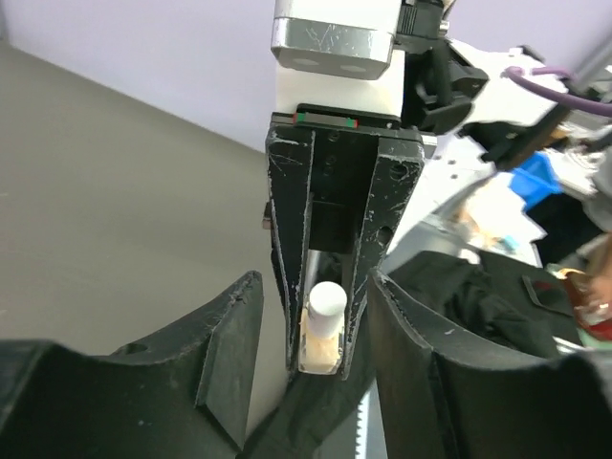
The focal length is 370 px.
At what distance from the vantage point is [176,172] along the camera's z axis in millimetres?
689

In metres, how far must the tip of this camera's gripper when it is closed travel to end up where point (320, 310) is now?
0.013

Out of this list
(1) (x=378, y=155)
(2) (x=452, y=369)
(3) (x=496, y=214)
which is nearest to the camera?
(2) (x=452, y=369)

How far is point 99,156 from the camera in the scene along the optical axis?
0.646 m

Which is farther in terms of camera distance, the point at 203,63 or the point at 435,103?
the point at 203,63

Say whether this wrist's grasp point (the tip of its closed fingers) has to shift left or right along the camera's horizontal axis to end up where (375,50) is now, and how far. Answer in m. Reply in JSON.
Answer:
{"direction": "right", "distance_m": 0.021}

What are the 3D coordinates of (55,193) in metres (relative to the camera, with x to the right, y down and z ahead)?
(-0.395, -0.056, 0.572)

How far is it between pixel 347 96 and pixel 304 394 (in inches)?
16.35

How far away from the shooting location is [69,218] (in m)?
0.557

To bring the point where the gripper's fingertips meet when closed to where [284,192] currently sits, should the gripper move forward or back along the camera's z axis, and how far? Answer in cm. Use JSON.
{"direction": "forward", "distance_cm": 2.7}

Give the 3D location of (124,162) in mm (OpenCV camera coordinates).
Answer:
(-331, -121, 660)

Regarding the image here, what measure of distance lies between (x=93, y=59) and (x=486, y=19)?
0.744 metres

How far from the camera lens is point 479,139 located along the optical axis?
48.1cm

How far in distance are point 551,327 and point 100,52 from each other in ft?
3.586

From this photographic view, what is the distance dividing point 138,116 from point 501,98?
2.160 feet

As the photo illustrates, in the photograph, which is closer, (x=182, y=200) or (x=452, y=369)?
(x=452, y=369)

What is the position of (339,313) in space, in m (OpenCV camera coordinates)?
(0.012, 0.034, 0.152)

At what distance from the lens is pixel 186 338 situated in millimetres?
82

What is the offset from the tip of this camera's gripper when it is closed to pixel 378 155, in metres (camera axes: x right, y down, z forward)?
(0.028, -0.052, 0.013)

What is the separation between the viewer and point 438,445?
0.066 metres

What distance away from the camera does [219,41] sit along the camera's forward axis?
68.5 cm

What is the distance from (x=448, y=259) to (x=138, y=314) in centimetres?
57.6

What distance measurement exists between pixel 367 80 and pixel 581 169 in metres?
1.427

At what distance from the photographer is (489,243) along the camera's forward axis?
86.5 cm

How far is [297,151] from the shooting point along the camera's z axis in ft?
0.537

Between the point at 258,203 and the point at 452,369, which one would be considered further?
the point at 258,203

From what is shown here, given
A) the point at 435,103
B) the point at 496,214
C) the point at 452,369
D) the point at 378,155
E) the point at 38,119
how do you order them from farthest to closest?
the point at 496,214 > the point at 38,119 > the point at 435,103 > the point at 378,155 > the point at 452,369
